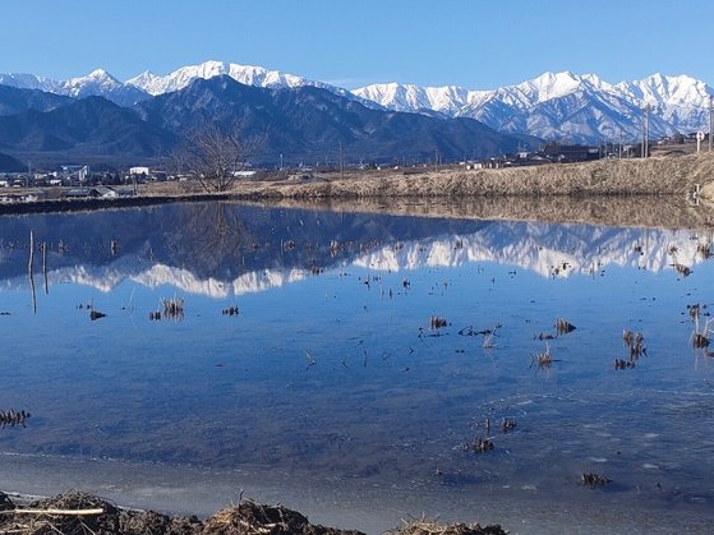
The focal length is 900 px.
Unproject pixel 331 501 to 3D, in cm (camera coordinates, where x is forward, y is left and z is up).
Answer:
(796, 23, -207)

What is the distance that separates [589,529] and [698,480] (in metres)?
1.62

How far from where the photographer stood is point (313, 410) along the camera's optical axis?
431 inches

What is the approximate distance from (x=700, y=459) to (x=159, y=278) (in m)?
18.1

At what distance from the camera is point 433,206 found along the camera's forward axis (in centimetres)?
5935

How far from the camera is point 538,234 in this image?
3507cm

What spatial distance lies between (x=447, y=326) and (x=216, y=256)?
1471 centimetres

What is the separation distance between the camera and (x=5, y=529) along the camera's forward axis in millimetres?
6283

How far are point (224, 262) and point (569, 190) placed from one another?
4634 cm

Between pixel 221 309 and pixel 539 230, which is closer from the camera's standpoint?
pixel 221 309

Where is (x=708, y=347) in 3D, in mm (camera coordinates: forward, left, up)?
(13637, -5334, -1222)

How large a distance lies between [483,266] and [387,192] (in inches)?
1943

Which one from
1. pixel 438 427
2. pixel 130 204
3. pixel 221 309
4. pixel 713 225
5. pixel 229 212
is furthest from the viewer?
pixel 130 204

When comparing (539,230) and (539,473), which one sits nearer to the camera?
(539,473)

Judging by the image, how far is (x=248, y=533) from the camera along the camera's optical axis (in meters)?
6.13

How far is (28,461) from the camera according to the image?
934 cm

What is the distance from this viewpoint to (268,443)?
976 cm

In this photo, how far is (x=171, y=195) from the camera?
73176 millimetres

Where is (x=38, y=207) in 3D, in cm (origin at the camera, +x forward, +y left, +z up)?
(6020, 2133, 403)

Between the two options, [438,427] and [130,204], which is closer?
[438,427]

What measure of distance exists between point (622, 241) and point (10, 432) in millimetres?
24624

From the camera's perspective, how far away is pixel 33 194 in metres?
75.0

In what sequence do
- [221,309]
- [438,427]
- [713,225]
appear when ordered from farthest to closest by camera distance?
[713,225] → [221,309] → [438,427]
